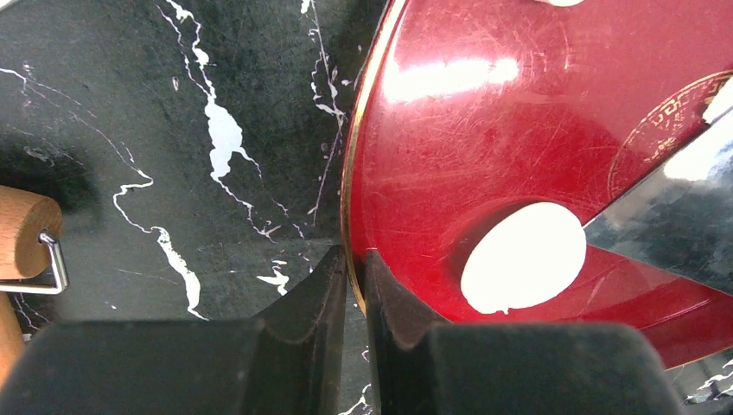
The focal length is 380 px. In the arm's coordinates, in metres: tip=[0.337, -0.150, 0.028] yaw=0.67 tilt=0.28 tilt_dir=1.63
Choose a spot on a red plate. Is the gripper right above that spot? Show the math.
Red plate: pixel (530, 99)
Spot straight below the gripper: (349, 233)
Error right in the picture ≈ 0.064 m
Error up in the picture ≈ 0.057 m
Picture right, in the arm's axes = (cos(yaw), sin(yaw)) = (cos(0.67), sin(0.67)) = (0.784, 0.621)
Picture up, in the arm's axes = (-sin(yaw), cos(yaw)) = (-0.621, 0.784)
Move = error right × picture right + error up × picture up = 0.064 × (0.784, 0.621) + 0.057 × (-0.621, 0.784) = (0.015, 0.084) m
Target = tip + move = (0.337, -0.150) + (0.015, 0.084) = (0.352, -0.066) m
Length of the move = √(0.015² + 0.084²) = 0.085 m
Lined up (within 0.02 m)? 0.085 ≥ 0.02, so no
